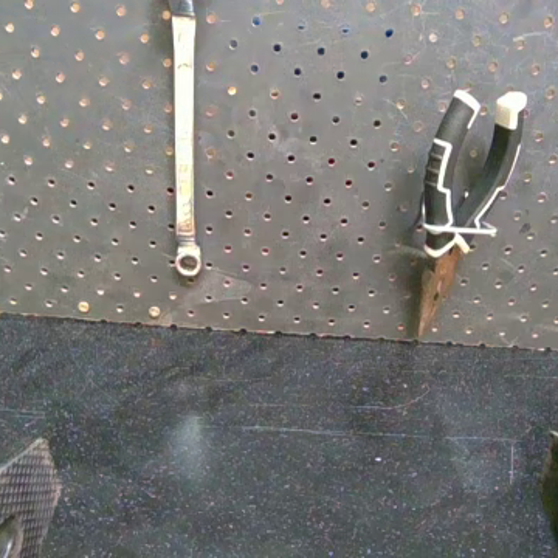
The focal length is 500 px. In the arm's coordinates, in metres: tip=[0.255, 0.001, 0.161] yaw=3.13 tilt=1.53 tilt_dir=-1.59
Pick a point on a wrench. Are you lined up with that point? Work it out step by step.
Wrench: at (183, 140)
Going straight down, the gripper lands: below the picture
Error right in the picture ≈ -0.080 m
Error up in the picture ≈ 0.244 m
Picture right, in the arm's axes = (cos(yaw), sin(yaw)) = (cos(3.13), sin(3.13)) = (-1.000, 0.012)
Picture up, in the arm's axes = (-sin(yaw), cos(yaw)) = (-0.012, -1.000)
Move = error right × picture right + error up × picture up = -0.080 × (-1.000, 0.012) + 0.244 × (-0.012, -1.000) = (0.077, -0.245) m
Target = tip + move = (0.255, 0.001) + (0.077, -0.245) = (0.332, -0.244) m
Distance to move = √(0.077² + (-0.245)²) = 0.257 m
Lined up (within 0.02 m)? 0.257 ≥ 0.02, so no
